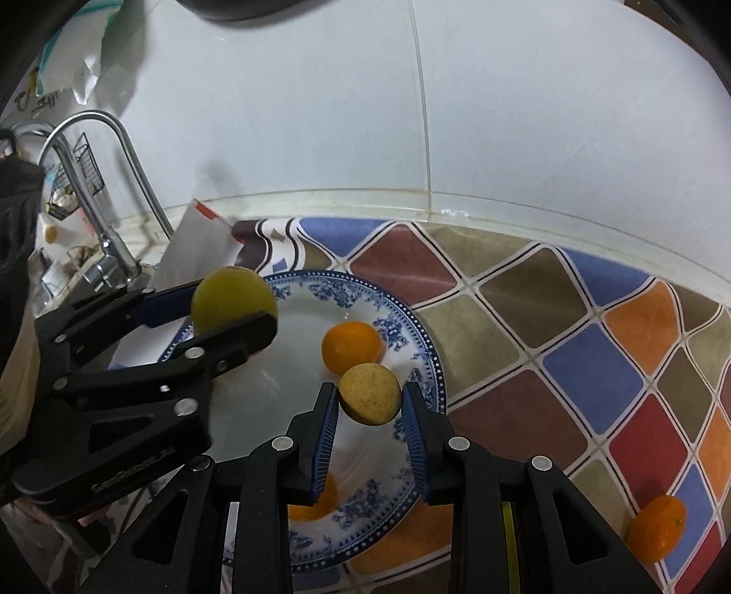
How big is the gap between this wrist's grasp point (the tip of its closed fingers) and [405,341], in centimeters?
5.3

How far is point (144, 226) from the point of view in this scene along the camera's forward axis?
1.291 feet

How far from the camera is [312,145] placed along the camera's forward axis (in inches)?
8.07

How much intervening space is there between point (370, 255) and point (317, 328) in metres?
0.074

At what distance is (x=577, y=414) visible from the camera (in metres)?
0.130

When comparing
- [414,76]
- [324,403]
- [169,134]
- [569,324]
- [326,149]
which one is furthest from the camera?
[169,134]

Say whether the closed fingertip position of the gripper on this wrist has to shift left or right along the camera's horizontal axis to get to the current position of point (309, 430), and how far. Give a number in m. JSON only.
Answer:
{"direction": "left", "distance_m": 0.021}

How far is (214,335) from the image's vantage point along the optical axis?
0.101 m

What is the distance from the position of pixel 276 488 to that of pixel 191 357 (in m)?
0.059

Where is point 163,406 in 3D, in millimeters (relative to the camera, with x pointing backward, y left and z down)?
(-67, 64, 29)

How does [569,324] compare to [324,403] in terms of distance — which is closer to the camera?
[324,403]

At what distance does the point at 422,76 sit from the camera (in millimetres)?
135

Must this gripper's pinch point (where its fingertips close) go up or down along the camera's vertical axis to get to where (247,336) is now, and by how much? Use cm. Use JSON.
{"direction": "up", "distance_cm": 2.7}

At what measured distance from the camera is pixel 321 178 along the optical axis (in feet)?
0.750

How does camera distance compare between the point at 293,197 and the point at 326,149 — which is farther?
the point at 293,197

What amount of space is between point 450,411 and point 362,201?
7.09 inches

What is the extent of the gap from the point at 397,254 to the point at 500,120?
0.424 ft

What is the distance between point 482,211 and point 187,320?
0.276m

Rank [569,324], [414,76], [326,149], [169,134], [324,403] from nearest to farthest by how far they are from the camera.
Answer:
[324,403], [414,76], [569,324], [326,149], [169,134]

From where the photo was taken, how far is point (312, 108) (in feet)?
0.582

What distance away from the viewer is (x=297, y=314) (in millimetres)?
211

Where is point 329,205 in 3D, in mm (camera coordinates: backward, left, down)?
(-244, 37, -99)

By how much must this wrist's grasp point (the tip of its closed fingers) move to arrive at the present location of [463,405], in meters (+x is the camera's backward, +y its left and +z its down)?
(-0.022, -0.053, 0.016)

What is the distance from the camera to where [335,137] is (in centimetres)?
19.3

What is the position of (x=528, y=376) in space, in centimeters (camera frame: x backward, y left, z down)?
(-15.4, -10.0, 3.9)

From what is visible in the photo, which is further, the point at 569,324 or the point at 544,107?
the point at 569,324

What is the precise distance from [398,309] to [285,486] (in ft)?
0.467
